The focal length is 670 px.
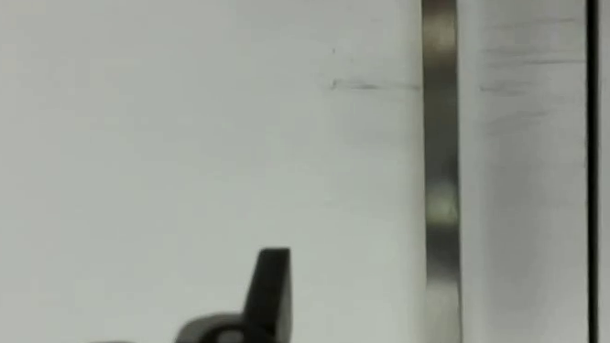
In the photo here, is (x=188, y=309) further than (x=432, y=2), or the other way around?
(x=188, y=309)

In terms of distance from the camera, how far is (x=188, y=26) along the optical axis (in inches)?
11.89

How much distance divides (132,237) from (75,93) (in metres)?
0.072

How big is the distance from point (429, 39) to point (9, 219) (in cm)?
22.0

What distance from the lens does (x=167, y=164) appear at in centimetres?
30.6

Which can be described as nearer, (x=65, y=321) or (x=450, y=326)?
(x=450, y=326)

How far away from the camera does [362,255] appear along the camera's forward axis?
0.276m

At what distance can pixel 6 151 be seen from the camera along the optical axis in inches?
13.11

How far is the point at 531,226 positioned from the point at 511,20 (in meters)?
0.080

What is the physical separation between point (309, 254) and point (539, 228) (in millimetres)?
94

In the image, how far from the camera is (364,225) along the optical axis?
0.905 ft

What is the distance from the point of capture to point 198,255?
30.1 centimetres

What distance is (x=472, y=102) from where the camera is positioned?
261mm

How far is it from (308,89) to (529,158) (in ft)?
0.310

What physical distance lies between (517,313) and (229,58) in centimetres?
16.1

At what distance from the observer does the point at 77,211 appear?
1.053ft

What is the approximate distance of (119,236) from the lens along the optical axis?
314 millimetres

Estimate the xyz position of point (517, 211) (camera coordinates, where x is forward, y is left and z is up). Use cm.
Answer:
(25.6, -8.2, -1.6)

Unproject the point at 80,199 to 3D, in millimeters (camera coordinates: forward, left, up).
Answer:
(321, 105, -14)

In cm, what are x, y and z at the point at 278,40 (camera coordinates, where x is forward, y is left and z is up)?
(28.8, 1.1, 5.5)
